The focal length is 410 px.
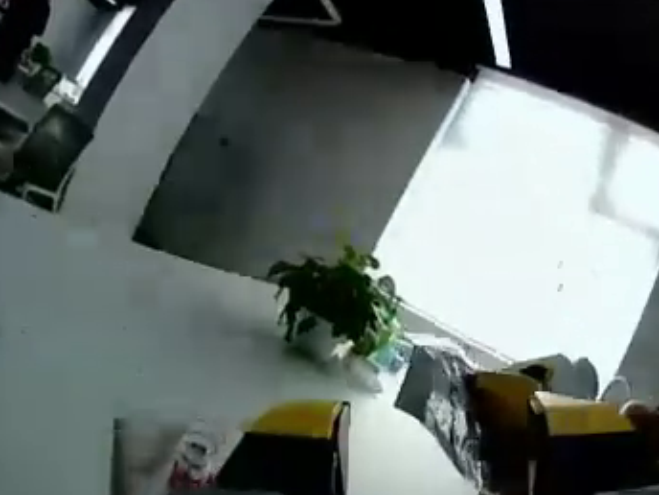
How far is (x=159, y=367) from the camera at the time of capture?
0.660 metres

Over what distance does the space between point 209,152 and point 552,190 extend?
115.16 inches

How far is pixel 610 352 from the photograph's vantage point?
1952 millimetres

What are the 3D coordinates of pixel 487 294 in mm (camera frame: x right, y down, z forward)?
(981, 307, 2399)

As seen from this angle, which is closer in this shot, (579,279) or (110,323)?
(110,323)

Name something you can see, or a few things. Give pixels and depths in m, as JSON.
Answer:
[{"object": "tubes", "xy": [196, 459], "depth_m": 0.281}]

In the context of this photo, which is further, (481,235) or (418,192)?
(418,192)

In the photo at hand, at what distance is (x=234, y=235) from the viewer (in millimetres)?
3272

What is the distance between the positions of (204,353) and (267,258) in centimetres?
229.4

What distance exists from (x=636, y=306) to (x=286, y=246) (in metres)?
2.464

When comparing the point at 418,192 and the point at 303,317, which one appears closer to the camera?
the point at 303,317

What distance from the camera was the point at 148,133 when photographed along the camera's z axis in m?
2.771

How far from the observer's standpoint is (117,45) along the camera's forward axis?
2.618 metres

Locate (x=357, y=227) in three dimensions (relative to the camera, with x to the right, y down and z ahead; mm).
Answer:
(195, -141, 2849)

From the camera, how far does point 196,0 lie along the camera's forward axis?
98.20 inches

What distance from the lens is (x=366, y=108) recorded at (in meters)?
3.050

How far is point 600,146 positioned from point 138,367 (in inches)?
110.06

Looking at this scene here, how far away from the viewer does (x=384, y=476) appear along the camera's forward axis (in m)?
0.659
